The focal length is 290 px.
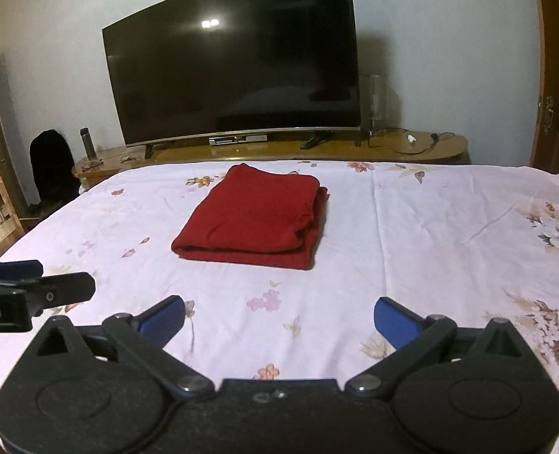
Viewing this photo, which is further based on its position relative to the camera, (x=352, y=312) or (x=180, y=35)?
(x=180, y=35)

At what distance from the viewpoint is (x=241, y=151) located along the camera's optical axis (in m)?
1.162

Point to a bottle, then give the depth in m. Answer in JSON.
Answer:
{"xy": [87, 141], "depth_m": 1.524}

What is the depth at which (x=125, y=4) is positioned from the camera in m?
1.154

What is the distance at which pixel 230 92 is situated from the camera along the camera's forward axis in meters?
1.100

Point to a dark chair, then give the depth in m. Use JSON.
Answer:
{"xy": [52, 164], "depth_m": 1.801}

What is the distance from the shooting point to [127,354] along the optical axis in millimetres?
66

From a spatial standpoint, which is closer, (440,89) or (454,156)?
(454,156)

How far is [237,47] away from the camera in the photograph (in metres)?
0.986

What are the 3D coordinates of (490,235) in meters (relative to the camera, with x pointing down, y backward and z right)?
(0.012, -0.404, 0.356)

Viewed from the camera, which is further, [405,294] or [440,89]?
[440,89]

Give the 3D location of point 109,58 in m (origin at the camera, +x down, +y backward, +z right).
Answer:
(-0.831, -1.088, -0.834)

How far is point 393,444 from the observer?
1.49 inches

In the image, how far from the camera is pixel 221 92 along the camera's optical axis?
1108mm

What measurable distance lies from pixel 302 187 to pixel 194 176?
0.331 meters

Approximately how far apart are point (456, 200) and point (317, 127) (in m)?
0.719

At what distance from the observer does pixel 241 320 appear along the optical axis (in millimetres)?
329

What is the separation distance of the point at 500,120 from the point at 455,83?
0.304 m

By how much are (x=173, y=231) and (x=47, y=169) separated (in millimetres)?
2196
